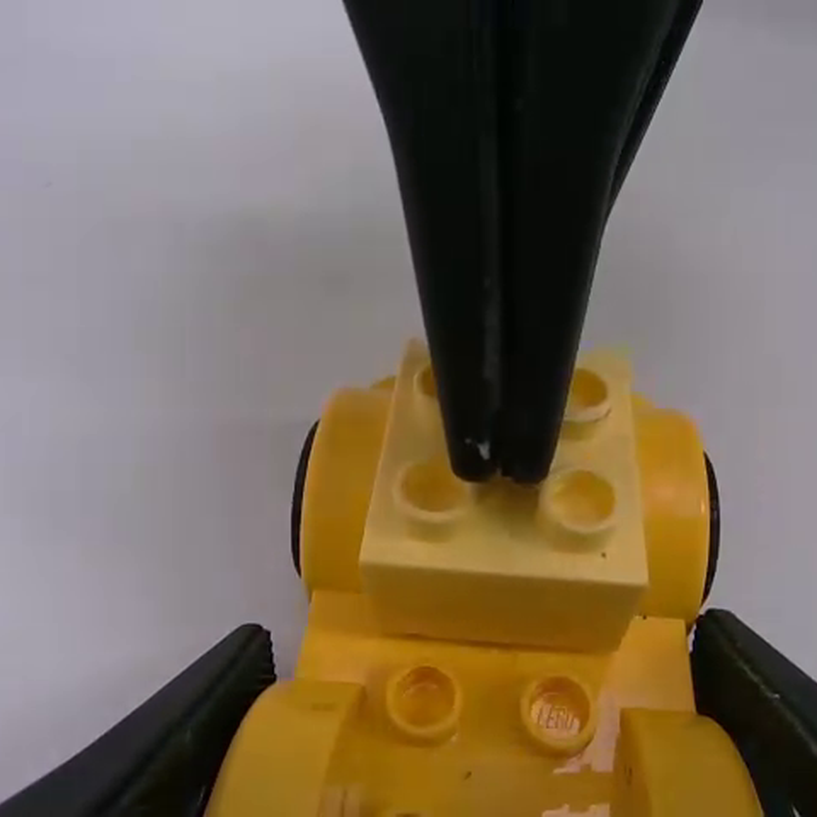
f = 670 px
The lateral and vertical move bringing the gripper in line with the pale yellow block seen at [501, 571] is 3 millimetres to the right and 23 millimetres up.
